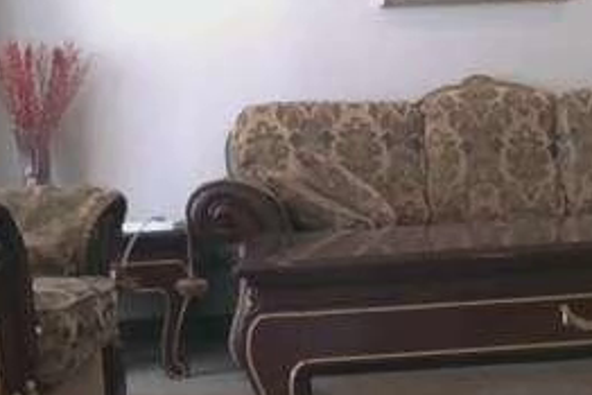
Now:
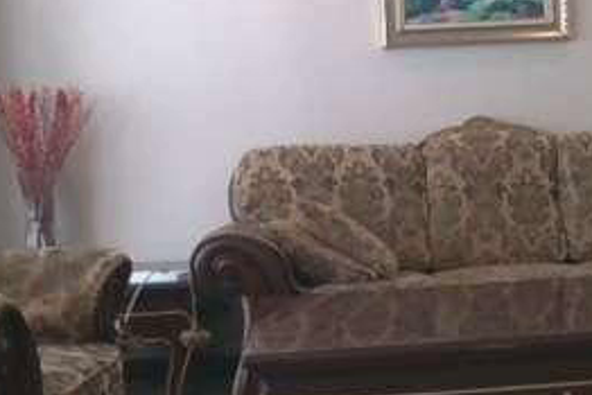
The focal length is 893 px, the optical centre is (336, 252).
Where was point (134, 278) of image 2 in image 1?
[129, 226]
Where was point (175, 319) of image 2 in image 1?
[171, 269]
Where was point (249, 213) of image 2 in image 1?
[246, 169]
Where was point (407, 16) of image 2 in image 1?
out of view
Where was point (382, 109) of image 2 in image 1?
[380, 68]
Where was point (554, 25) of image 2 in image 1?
out of view
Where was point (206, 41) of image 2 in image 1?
out of view
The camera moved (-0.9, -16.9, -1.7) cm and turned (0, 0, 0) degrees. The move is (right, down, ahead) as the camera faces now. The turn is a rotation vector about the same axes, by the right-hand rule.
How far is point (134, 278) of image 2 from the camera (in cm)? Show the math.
Match in image 1: (129, 226)
Lens distortion: small
Corrected for the turn = (129, 226) rotated by (0, 0, 0) degrees = (129, 226)
Parallax in y = 226 − 278 = -52 px
Pixels from centre = 226 − 252 = -26 px
Depth = (focal length × move down − pixels from centre × move ahead) ÷ parallax = (893 × (-16.9) − (-26) × (-1.7)) ÷ (-52) = (-15091.7 − 44.2) ÷ (-52) = -15135.9 ÷ (-52) = 291.1 cm
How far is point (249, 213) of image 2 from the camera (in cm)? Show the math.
Match in image 1: (246, 169)
Lens distortion: small
Corrected for the turn = (246, 169) rotated by (0, 0, 0) degrees = (246, 169)
Parallax in y = 169 − 213 = -44 px
Pixels from centre = 169 − 252 = -83 px
Depth = (focal length × move down − pixels from centre × move ahead) ÷ parallax = (893 × (-16.9) − (-83) × (-1.7)) ÷ (-44) = (-15091.7 − 141.1) ÷ (-44) = -15232.8 ÷ (-44) = 346.2 cm
